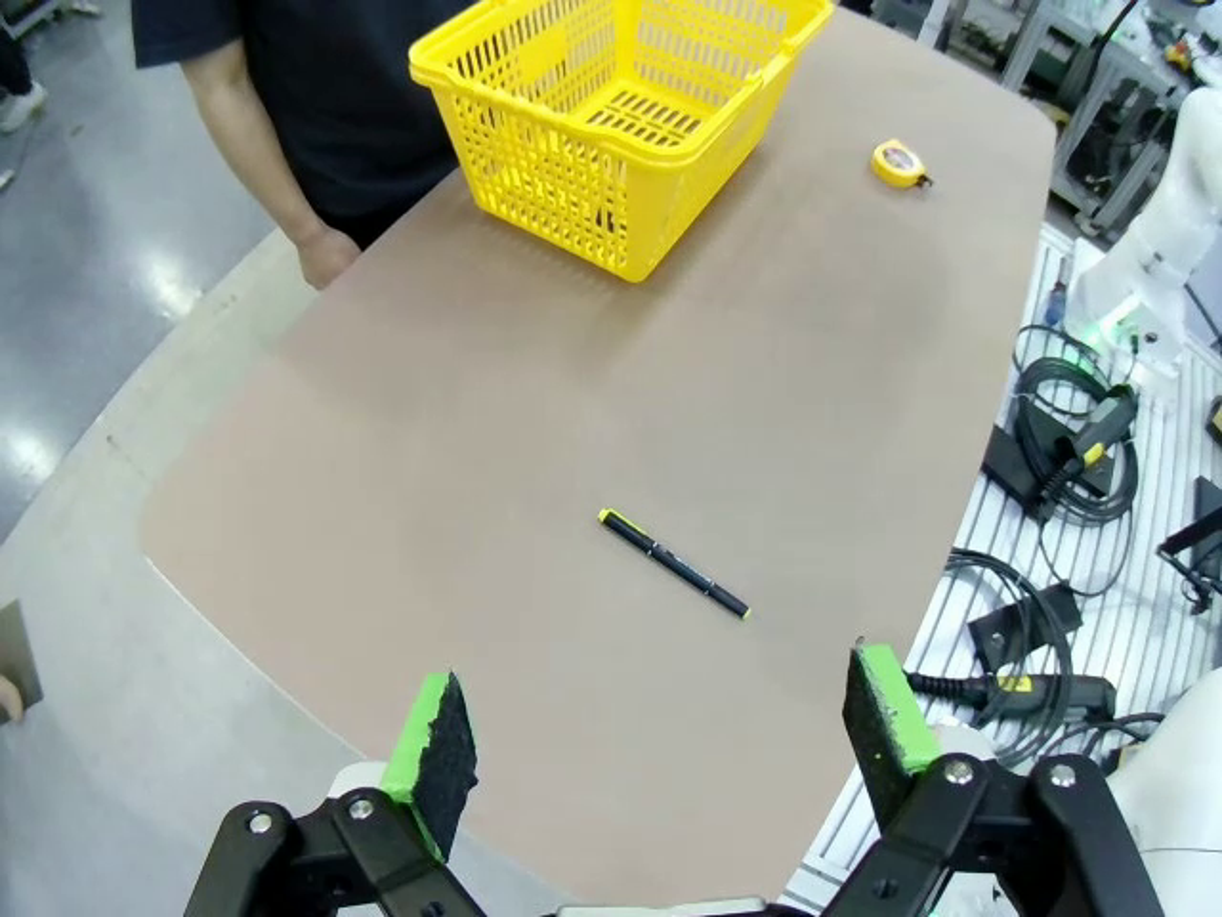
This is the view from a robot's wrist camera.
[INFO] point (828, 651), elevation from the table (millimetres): 0
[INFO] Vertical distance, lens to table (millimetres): 491
